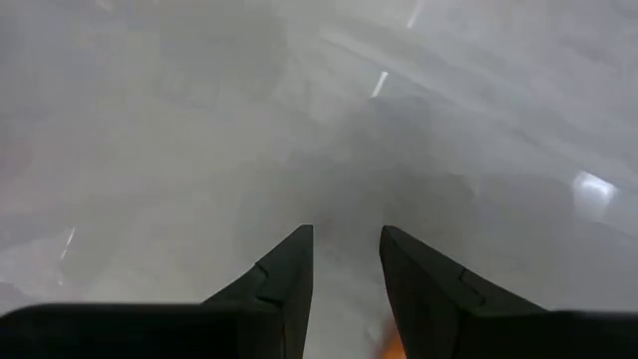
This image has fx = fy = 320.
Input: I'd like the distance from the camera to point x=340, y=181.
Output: 111 mm
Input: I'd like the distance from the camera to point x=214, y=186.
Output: 120 mm
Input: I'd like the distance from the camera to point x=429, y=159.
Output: 105 mm
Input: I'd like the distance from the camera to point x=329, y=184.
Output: 112 mm
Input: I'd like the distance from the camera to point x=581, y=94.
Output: 95 mm
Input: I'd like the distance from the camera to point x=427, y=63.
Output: 101 mm
